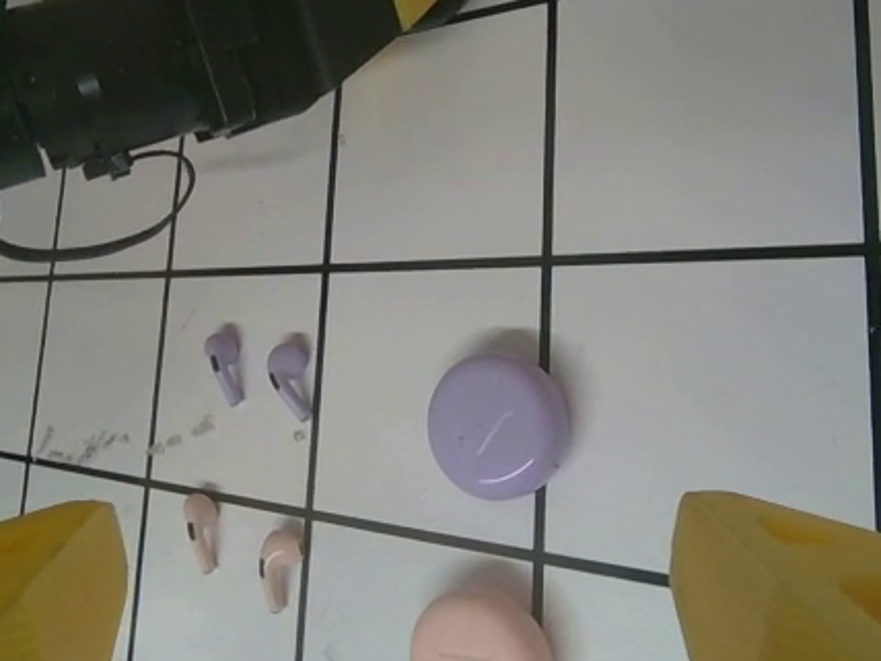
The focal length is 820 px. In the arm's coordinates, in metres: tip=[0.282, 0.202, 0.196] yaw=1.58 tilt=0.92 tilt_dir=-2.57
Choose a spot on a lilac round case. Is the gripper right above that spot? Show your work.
Lilac round case: at (499, 425)
Spot straight below the gripper: (754, 489)
Gap right in the image ~ -0.072 m
Gap up in the image ~ 0.021 m
Image right, in the arm's axes = (cos(yaw), sin(yaw)) = (cos(1.58), sin(1.58)) = (-0.009, 1.000)
Image up, in the arm's axes = (-sin(yaw), cos(yaw)) = (-1.000, -0.009)
Move = gap right * image right + gap up * image up = -0.072 * (-0.009, 1.000) + 0.021 * (-1.000, -0.009) = (-0.020, -0.072) m
Target = tip + move = (0.282, 0.202) + (-0.020, -0.072) = (0.262, 0.130) m
Length of the move = sqrt((-0.020)**2 + (-0.072)**2) = 0.075 m
Lined up (within 0.02 m)? 0.075 >= 0.02, so no
